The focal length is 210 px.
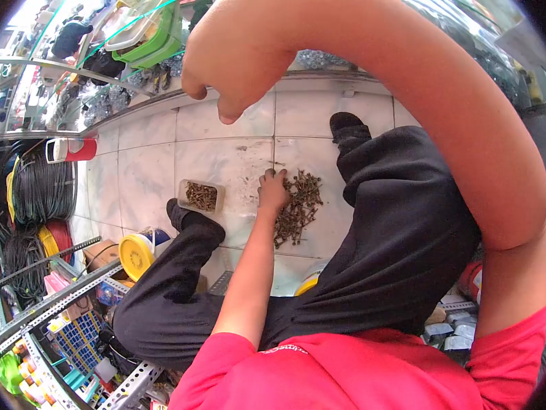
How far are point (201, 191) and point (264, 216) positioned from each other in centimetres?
30.8

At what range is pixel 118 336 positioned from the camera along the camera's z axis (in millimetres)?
284

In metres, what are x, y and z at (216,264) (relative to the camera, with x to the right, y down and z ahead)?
(-0.230, 0.239, 0.805)

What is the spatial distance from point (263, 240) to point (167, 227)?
0.54 metres

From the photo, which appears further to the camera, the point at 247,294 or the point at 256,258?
the point at 256,258

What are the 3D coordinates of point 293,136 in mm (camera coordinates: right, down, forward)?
(66, -223, 659)

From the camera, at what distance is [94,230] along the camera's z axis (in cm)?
101.8

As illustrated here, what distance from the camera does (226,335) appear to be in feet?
0.91

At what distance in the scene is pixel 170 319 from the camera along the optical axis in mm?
349

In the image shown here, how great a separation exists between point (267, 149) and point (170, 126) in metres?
0.44

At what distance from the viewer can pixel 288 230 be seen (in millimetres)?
699

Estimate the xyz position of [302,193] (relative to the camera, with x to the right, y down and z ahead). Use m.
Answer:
(0.094, -0.035, 0.667)

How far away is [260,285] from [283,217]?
32.9 centimetres

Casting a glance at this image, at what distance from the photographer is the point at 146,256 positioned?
2.111ft

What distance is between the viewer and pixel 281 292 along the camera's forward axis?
0.74m

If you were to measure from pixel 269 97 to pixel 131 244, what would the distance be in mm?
739

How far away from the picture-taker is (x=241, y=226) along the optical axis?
73.7cm

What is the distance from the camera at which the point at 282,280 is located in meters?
0.74

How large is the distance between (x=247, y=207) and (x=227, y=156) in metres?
0.19
